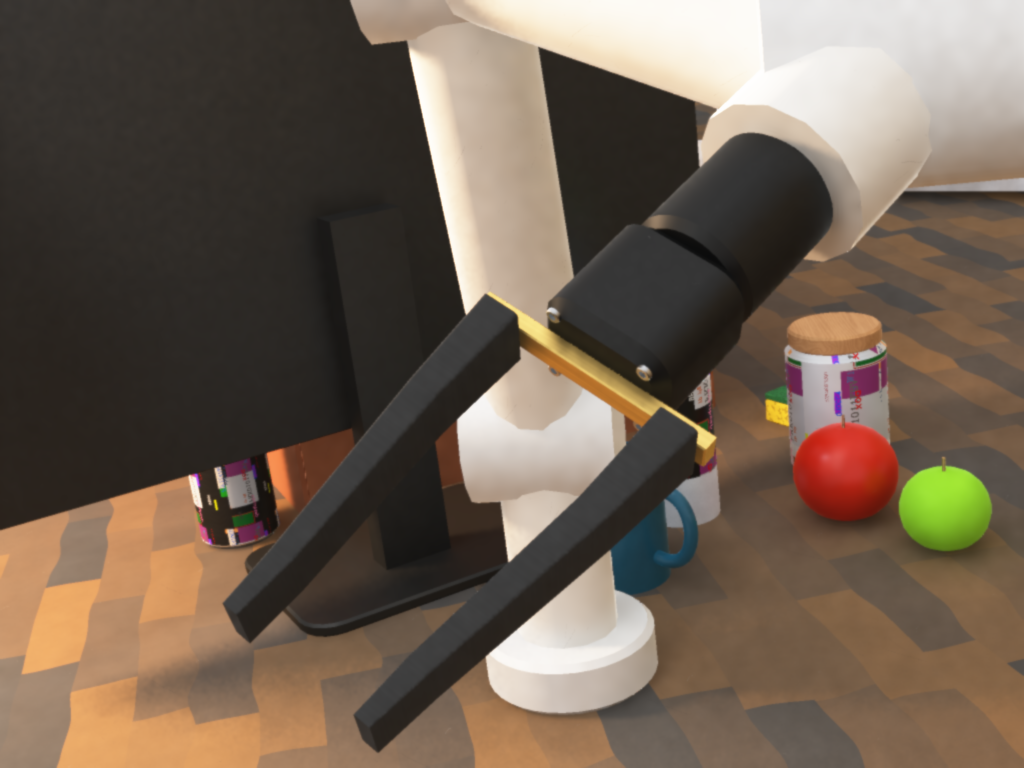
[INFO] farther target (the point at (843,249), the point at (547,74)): the point at (547,74)
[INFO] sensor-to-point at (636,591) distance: 96.8 centimeters
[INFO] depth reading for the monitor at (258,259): 95.6 centimeters
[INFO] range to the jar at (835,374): 107.6 centimeters
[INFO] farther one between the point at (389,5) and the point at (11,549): the point at (11,549)
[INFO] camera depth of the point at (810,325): 111.0 centimeters
